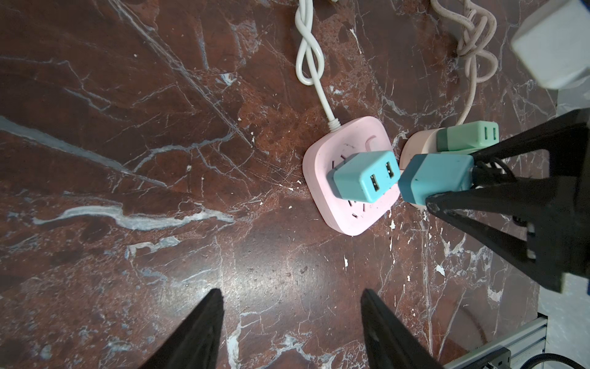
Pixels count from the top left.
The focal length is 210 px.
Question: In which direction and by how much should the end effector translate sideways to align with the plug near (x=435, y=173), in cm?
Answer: Right: 11.7 cm

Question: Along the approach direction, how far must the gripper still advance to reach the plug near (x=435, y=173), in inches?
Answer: 3.6 in

